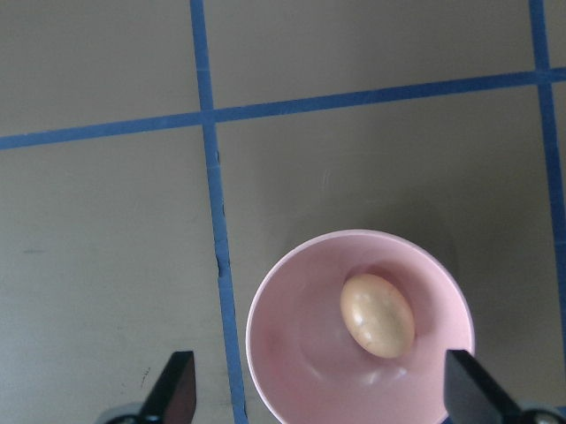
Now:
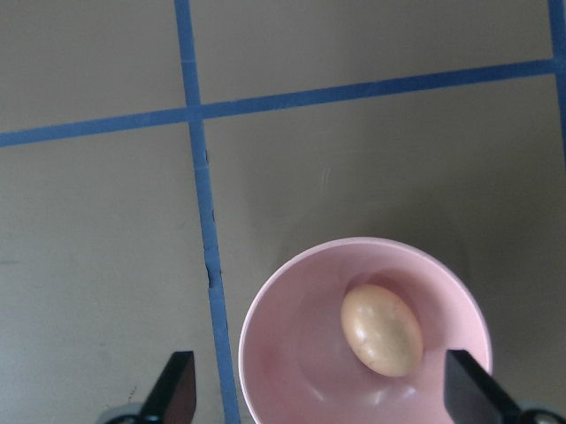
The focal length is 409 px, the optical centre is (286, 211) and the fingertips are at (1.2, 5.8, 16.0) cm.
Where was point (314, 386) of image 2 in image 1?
[315, 367]
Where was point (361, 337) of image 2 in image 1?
[358, 322]
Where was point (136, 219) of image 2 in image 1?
[153, 213]
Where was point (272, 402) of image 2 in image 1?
[276, 382]
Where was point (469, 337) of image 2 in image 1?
[455, 325]
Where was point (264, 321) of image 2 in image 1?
[269, 308]
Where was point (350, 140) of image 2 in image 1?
[349, 143]
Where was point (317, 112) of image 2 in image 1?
[320, 117]
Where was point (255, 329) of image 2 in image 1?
[260, 315]
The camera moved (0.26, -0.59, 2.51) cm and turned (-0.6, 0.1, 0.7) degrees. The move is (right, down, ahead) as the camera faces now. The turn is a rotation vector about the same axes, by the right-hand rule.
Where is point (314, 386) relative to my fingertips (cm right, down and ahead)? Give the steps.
Same point in image 1: (315, 367)
Lens distortion: small
Corrected for the turn = (315, 367) rotated by (0.6, -0.1, -0.7) degrees = (316, 362)
Shift in y = 362 - 386 = -24 px
Pixels from centre = 362 - 211 = 151 px
Depth = (focal length · move down - pixels from centre · move ahead) / shift = (409 · (-0.59) - 151 · 2.51) / (-24) = (-241.31 - 379.01) / (-24) = -620.32 / (-24) = 25.8 cm
Right of the camera = (x - centre x) · depth / focal length = (314 - 286) · 25.8 / 409 = 1.8 cm
Down from the camera = (y - centre y) · depth / focal length = (386 - 211) · 25.8 / 409 = 11.0 cm
From the fingertips = (right, down, depth) - fingertips = (1.8, 11.0, 25.8) - (1.2, 5.8, 16.0) = (0.6, 5.2, 9.8) cm
Is that point where the fingertips would close? no
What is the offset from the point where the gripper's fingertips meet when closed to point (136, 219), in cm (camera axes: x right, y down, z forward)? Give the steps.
Same point in image 1: (153, 213)
Lens distortion: small
Corrected for the turn = (153, 213) rotated by (0.6, -0.1, -0.7) degrees = (152, 210)
Shift in x = 152 - 136 = 16 px
Pixels from centre = 152 - 286 = -134 px
Depth = (focal length · move right - pixels from centre · move ahead) / shift = (409 · 0.26 - (-134) · 2.51) / 16 = (106.34 - (-336.34)) / 16 = 442.68 / 16 = 27.7 cm
Right of the camera = (x - centre x) · depth / focal length = (136 - 286) · 27.7 / 409 = -10.2 cm
Down from the camera = (y - centre y) · depth / focal length = (219 - 211) · 27.7 / 409 = 0.5 cm
From the fingertips = (right, down, depth) - fingertips = (-10.2, 0.5, 27.7) - (1.2, 5.8, 16.0) = (-11.4, -5.3, 11.7) cm
Is that point where the fingertips would close? no
